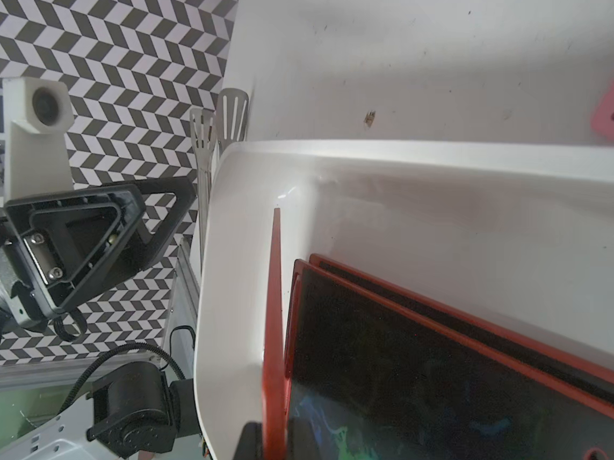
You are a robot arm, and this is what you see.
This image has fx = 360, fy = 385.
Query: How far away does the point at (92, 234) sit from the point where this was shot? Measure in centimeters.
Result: Approximately 20.1 cm
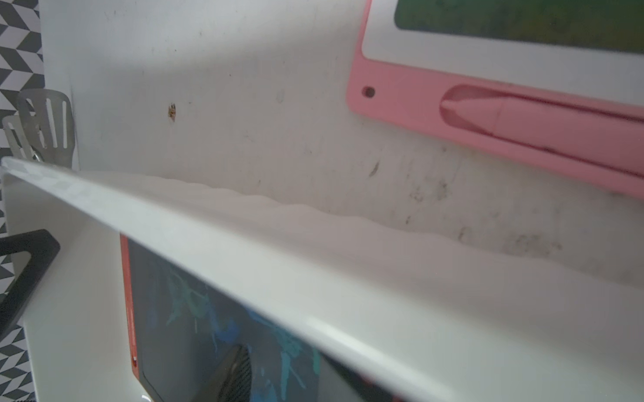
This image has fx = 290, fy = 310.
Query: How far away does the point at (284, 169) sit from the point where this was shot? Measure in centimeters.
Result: Approximately 13.2 cm
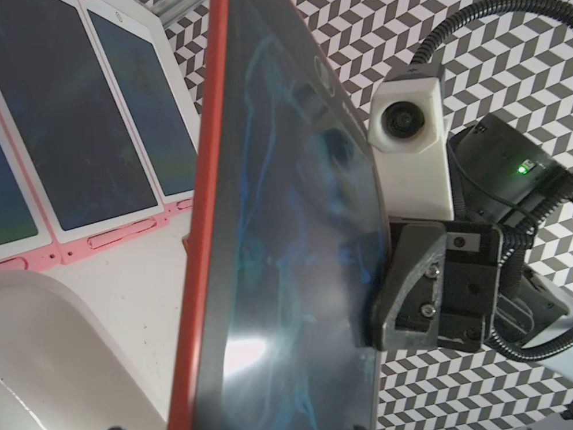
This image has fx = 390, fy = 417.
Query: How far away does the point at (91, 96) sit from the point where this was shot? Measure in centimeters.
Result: Approximately 40.2 cm
